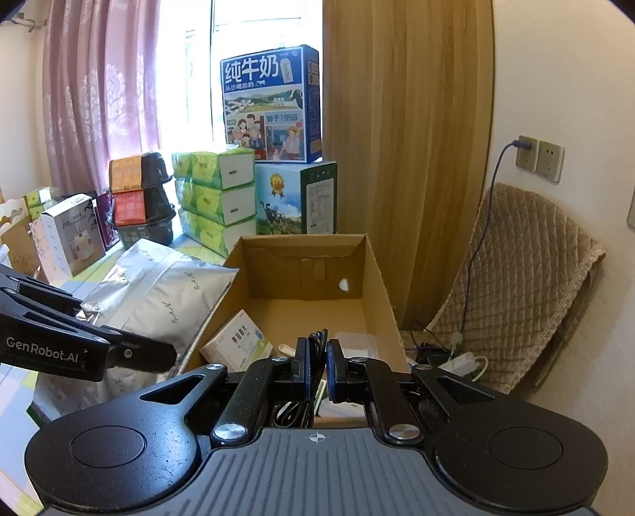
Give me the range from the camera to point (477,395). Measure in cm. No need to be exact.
7
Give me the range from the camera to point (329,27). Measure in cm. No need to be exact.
56
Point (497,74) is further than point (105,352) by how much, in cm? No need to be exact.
50
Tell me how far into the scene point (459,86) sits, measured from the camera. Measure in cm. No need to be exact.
64
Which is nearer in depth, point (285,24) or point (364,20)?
point (364,20)
